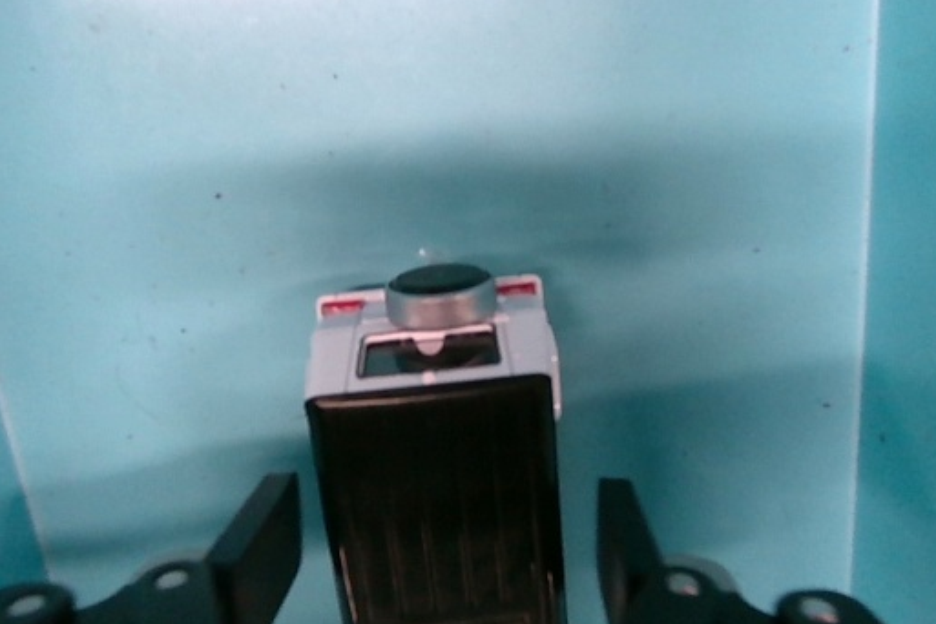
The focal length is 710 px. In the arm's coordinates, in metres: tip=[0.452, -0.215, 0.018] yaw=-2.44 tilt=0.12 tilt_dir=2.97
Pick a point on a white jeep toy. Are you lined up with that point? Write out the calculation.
White jeep toy: pixel (438, 499)
Going straight down, the gripper lands at: (452, 511)
Offset right in the picture ≈ -0.003 m
Offset up in the picture ≈ 0.022 m
Picture right, in the arm's axes = (cos(yaw), sin(yaw)) = (cos(-2.44), sin(-2.44)) = (-0.764, -0.645)
Picture up, in the arm's axes = (-sin(yaw), cos(yaw)) = (0.645, -0.764)
Move = offset right × picture right + offset up × picture up = -0.003 × (-0.764, -0.645) + 0.022 × (0.645, -0.764) = (0.016, -0.015) m
Target = tip + move = (0.452, -0.215) + (0.016, -0.015) = (0.468, -0.230) m
Length of the move = √(0.016² + (-0.015)²) = 0.022 m
Lined up (within 0.02 m)? 0.022 ≥ 0.02, so no
